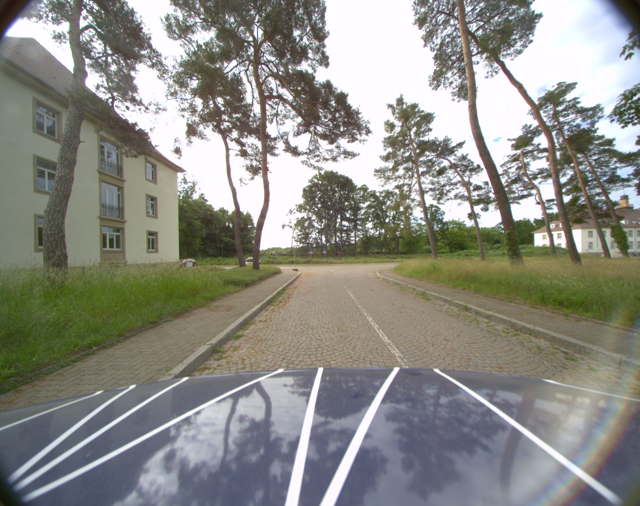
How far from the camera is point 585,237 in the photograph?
75757 millimetres

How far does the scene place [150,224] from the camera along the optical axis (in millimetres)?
22196

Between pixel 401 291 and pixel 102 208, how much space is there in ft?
73.6

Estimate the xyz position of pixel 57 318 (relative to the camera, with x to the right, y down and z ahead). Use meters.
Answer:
(-4.65, 1.11, 3.97)

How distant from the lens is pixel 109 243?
17949 mm

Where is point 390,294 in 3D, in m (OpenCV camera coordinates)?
(2.97, 1.68, 9.60)

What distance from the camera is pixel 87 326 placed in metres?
4.19

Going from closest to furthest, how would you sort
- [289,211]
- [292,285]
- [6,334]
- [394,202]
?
[6,334]
[292,285]
[394,202]
[289,211]

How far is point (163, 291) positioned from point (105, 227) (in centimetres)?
1753

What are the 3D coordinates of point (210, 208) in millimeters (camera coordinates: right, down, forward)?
(-33812, -14201, 68649)

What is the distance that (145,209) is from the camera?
70.7 feet

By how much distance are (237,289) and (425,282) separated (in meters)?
9.56

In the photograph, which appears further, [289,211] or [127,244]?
[289,211]

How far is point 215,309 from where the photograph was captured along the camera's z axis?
6894 mm

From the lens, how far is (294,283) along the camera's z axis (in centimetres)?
1458

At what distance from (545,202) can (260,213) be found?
42482 mm

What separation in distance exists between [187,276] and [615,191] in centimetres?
5582

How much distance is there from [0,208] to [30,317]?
15450mm

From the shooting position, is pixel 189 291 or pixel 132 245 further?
pixel 132 245

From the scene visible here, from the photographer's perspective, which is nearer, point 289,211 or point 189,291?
point 189,291

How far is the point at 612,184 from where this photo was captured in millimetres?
34279

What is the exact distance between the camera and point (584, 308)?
5.21 m

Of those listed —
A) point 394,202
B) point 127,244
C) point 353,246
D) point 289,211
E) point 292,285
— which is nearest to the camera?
point 292,285
